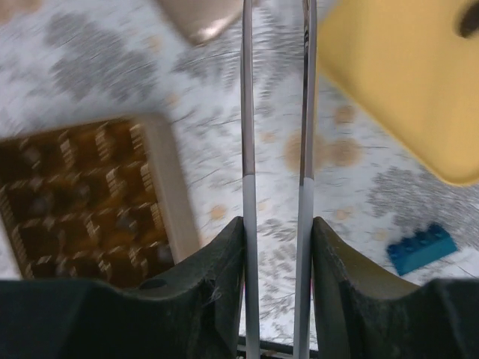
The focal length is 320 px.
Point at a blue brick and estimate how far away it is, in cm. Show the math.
Location: (420, 248)
Endpoints: (392, 262), (449, 235)
Apparent span = √((449 − 392)² + (262 − 235)²) = 63 px
Actual span ≈ 6.2 cm
Distance = focal length × actual span / apparent span = 320 × 6.2 / 63 = 31.5 cm
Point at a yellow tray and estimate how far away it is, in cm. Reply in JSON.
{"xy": [460, 93], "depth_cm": 31.3}
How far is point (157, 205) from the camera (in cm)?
33.8
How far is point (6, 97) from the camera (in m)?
0.36
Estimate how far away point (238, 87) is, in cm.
33.6
